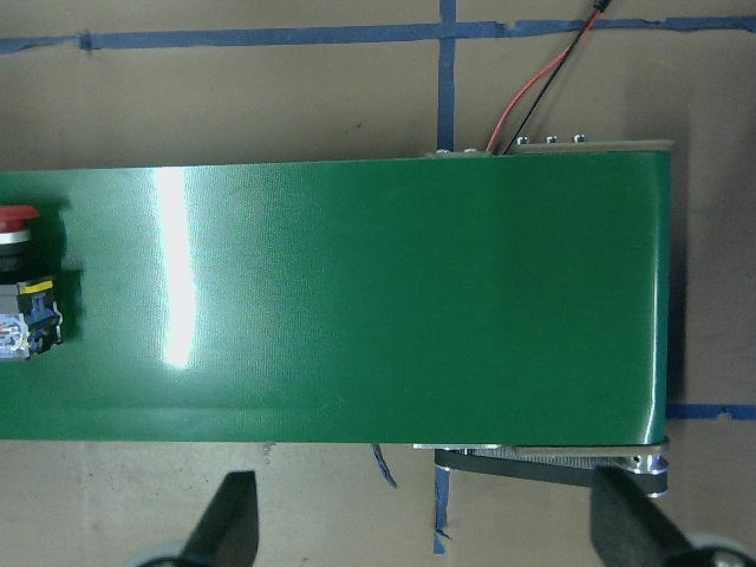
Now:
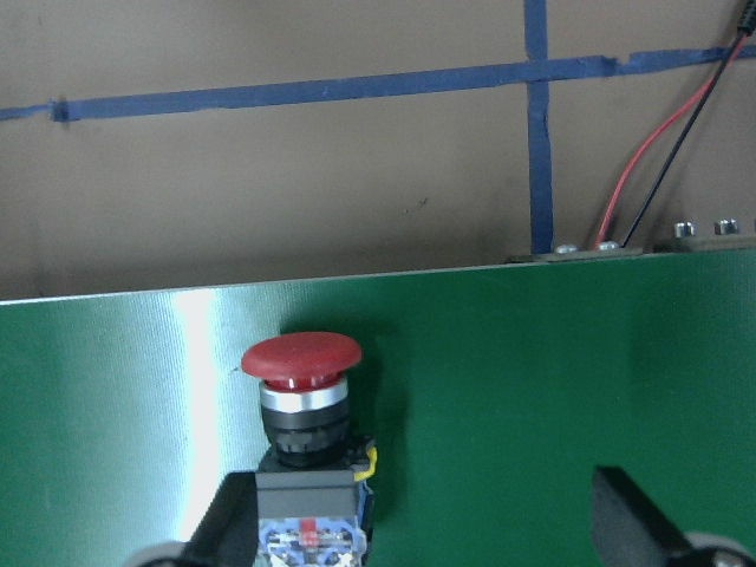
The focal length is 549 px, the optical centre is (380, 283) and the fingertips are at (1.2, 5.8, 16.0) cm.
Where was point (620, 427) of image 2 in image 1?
[470, 279]
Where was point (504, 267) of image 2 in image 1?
[396, 160]
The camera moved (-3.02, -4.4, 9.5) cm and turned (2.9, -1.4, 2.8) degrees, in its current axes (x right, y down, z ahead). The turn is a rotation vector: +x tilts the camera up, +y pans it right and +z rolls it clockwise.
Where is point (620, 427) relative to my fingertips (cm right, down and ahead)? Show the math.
In image 1: (470, 279)
Lens distortion: small
Corrected for the turn = (470, 279) rotated by (-2.9, 1.4, -2.8) degrees = (484, 302)
Shift in x = 484 - 620 = -136 px
Pixels from centre = 484 - 380 = 104 px
Depth = (focal length · move right - pixels from centre · move ahead) / shift = (549 · (-3.02) - 104 · 9.5) / (-136) = (-1657.98 - 988) / (-136) = -2645.98 / (-136) = 19.5 cm
Right of the camera = (x - centre x) · depth / focal length = (620 - 380) · 19.5 / 549 = 8.5 cm
Down from the camera = (y - centre y) · depth / focal length = (427 - 283) · 19.5 / 549 = 5.1 cm
Offset = (right, down, depth) - fingertips = (8.5, 5.1, 19.5) - (1.2, 5.8, 16.0) = (7.3, -0.7, 3.5) cm
If I closed now, would that point be between the fingertips? no
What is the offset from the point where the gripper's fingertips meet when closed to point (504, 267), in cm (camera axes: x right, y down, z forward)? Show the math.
In image 1: (396, 160)
Lens distortion: small
Corrected for the turn = (396, 160) rotated by (-2.9, 1.4, -2.8) degrees = (404, 188)
Shift in x = 404 - 504 = -100 px
Pixels from centre = 404 - 380 = 24 px
Depth = (focal length · move right - pixels from centre · move ahead) / shift = (549 · (-3.02) - 24 · 9.5) / (-100) = (-1657.98 - 228) / (-100) = -1885.98 / (-100) = 18.9 cm
Right of the camera = (x - centre x) · depth / focal length = (504 - 380) · 18.9 / 549 = 4.3 cm
Down from the camera = (y - centre y) · depth / focal length = (267 - 283) · 18.9 / 549 = -0.6 cm
Offset = (right, down, depth) - fingertips = (4.3, -0.6, 18.9) - (1.2, 5.8, 16.0) = (3.1, -6.4, 2.9) cm
If I closed now, would that point be between the fingertips? no
